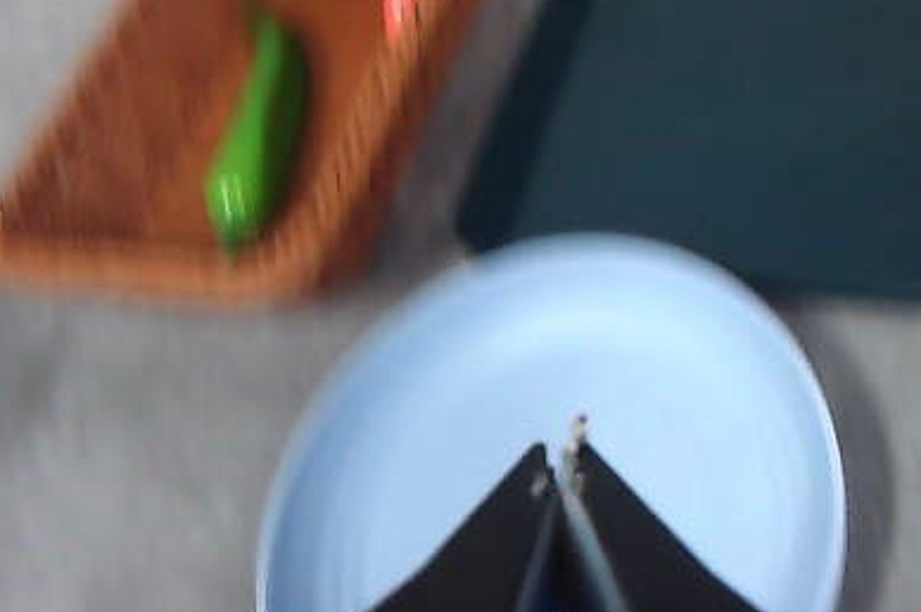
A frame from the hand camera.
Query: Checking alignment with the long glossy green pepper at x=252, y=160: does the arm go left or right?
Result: left
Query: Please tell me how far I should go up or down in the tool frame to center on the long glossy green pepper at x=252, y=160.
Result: down 2.0 inches
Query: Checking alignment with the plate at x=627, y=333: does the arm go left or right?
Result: right
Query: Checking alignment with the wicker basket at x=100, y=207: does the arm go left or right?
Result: left
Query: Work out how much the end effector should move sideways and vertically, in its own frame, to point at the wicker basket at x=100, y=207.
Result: left 8.1 inches and down 3.1 inches
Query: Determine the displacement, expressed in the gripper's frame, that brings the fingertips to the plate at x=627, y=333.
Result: right 0.9 inches, down 3.5 inches and forward 9.6 inches
